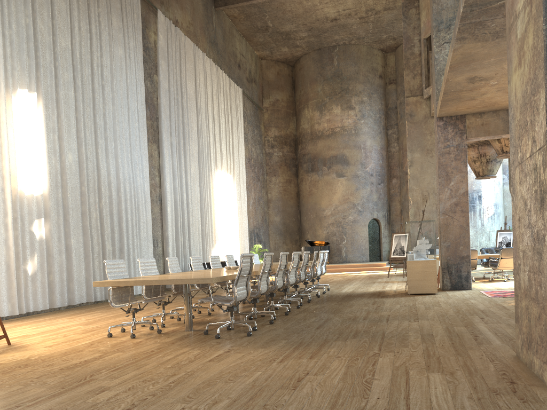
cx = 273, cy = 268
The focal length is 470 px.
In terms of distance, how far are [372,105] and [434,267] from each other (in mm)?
17190

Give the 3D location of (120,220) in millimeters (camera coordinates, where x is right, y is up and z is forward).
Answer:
(-3933, 1240, 12065)

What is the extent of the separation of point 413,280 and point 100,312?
21.0 feet

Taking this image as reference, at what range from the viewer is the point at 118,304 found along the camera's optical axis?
6.20 meters

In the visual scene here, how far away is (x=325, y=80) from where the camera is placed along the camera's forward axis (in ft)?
80.0

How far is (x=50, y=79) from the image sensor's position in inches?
389

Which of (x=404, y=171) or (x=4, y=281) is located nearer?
(x=4, y=281)

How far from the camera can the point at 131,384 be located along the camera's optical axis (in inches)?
150

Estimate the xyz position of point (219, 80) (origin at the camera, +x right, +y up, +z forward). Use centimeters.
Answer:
(-219, 767, 1914)

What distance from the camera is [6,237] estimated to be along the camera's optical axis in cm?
869

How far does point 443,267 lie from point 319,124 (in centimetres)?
1612

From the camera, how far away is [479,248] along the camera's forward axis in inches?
901

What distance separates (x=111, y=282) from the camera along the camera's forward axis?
5728 mm

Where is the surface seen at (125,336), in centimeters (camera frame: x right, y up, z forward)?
(-197, -90, 625)

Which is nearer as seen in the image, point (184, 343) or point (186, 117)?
point (184, 343)

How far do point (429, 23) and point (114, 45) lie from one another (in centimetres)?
1078

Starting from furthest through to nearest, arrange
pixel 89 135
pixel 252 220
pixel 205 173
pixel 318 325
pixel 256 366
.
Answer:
pixel 252 220 > pixel 205 173 > pixel 89 135 > pixel 318 325 > pixel 256 366

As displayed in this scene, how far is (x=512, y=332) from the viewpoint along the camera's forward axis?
5.22m

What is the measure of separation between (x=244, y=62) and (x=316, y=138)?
5249 millimetres

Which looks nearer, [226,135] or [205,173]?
[205,173]

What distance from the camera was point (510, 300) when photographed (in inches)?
322

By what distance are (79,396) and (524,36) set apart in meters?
4.26

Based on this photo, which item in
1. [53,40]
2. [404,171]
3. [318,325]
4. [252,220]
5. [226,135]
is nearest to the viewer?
[318,325]
